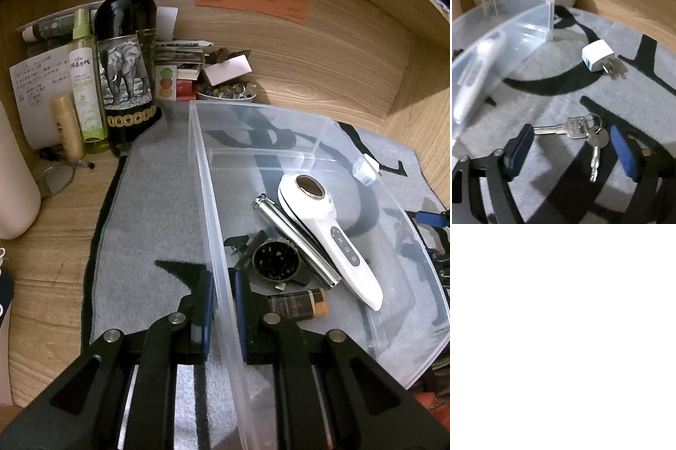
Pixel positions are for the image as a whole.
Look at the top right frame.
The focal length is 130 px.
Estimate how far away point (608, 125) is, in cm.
14.1
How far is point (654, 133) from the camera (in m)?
0.136
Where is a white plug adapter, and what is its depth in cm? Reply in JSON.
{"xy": [598, 55], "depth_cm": 16.2}
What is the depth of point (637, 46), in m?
0.236
